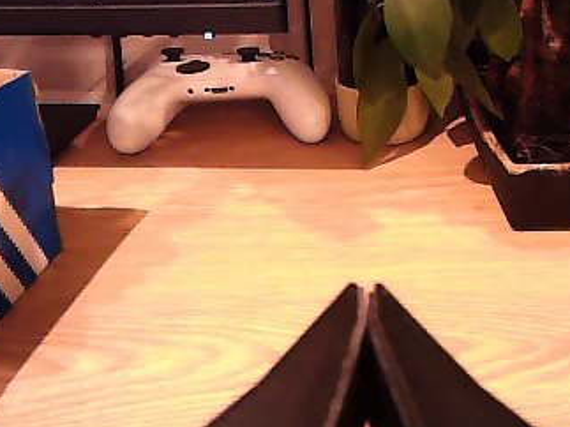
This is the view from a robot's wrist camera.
**What distance separates the white game controller at pixel (221, 96) from the camera, in mm? No need to be exact. Answer in JSON.**
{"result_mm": 585}

**I want to know how far the point at (191, 332) is from the camera. (in mm) No need to be exact. Answer in JSON.**
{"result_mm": 392}

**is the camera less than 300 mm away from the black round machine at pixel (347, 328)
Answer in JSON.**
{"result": null}

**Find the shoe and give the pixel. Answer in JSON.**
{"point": null}

**What's the depth to the point at (521, 233), in mm? No need to be exact. Answer in JSON.**
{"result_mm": 439}

